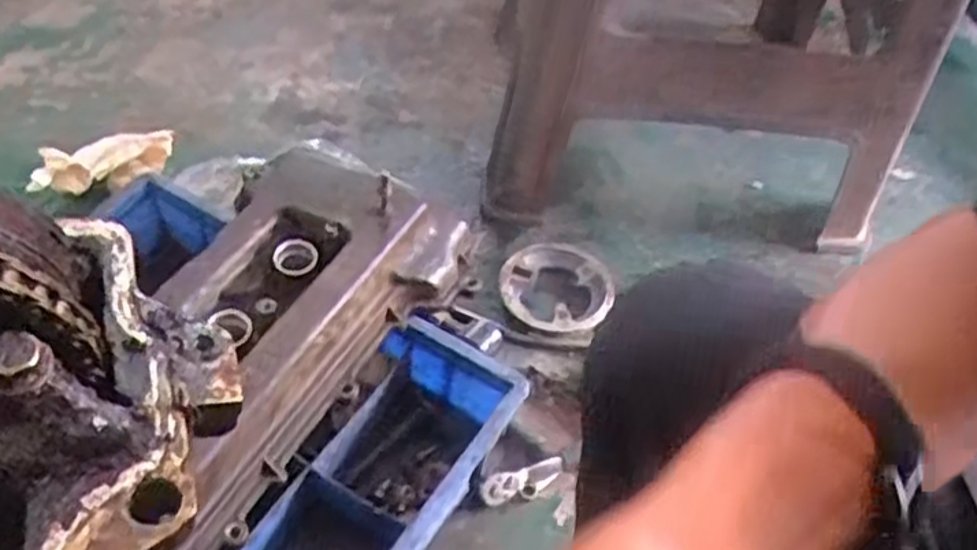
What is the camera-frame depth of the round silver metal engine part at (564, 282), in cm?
95.8
